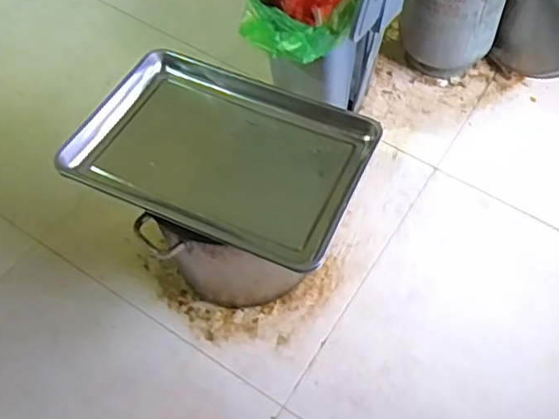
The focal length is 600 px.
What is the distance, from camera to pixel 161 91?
1.42 m

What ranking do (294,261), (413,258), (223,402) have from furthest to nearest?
(413,258)
(223,402)
(294,261)

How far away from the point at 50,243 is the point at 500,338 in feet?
3.94

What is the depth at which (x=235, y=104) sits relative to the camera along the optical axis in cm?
139.9

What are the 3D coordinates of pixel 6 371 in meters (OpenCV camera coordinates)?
(-0.643, 0.381, 1.564)

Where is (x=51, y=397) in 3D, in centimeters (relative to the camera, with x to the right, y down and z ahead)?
(-52.4, 43.2, 152.3)

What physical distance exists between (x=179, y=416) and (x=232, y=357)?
17.0 cm

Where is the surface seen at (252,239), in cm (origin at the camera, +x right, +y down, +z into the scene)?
(-4.9, 5.6, 121.6)

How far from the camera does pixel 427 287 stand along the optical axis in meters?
1.57

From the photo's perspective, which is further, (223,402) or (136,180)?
(223,402)

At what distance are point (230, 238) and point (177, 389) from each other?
460mm

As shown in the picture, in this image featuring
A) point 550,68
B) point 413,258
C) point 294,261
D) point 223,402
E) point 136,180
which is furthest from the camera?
point 550,68

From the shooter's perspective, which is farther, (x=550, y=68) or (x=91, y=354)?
(x=550, y=68)

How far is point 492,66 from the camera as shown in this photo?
1.93 meters

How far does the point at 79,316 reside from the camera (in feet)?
5.33

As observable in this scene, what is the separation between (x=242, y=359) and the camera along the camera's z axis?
150.1cm

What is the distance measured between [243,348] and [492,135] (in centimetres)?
97.5

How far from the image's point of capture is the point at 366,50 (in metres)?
1.62

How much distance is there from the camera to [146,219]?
1307mm

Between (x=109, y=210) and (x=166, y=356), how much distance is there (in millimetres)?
446

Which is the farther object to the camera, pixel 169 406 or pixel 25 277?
pixel 25 277

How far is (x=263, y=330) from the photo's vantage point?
5.073 feet

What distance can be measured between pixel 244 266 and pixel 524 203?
0.87 m
